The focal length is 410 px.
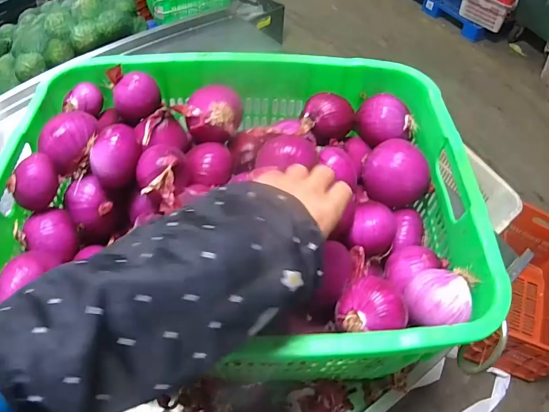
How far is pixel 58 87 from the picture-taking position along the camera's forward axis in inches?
20.58

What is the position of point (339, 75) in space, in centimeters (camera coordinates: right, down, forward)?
(9.6, -19.5, 57.7)

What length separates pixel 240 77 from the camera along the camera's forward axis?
23.04 inches

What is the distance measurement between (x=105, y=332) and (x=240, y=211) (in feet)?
0.41

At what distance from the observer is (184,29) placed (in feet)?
3.81

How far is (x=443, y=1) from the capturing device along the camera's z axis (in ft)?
10.41

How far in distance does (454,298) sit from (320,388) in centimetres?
27.9

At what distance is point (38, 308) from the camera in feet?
0.63

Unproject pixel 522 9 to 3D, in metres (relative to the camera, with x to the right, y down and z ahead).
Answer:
(2.330, -1.898, 2.960)

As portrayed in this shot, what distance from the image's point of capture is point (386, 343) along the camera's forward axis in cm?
31.5

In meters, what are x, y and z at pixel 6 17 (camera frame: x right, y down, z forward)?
(-1.859, -1.358, 2.152)

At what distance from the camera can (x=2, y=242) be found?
1.382ft

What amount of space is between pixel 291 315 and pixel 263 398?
0.691 feet

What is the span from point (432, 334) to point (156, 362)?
234 millimetres

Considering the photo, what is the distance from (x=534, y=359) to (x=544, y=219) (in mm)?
648

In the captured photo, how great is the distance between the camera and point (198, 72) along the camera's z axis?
575 millimetres

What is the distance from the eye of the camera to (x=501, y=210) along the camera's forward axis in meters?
1.21
